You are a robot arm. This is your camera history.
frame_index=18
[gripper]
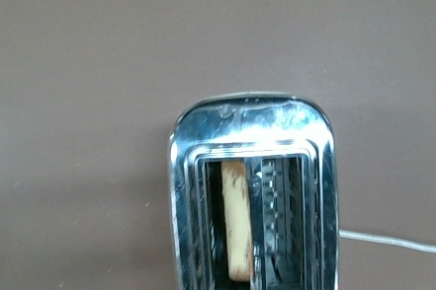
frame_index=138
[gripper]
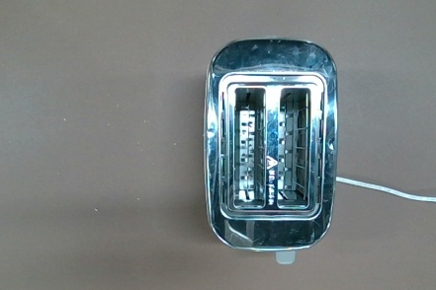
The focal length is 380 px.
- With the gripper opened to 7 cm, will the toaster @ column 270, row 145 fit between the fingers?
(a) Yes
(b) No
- b
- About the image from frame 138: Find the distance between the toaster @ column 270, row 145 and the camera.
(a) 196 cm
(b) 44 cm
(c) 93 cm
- b
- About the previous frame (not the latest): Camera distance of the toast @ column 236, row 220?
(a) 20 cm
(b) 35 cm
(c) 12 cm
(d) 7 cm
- b
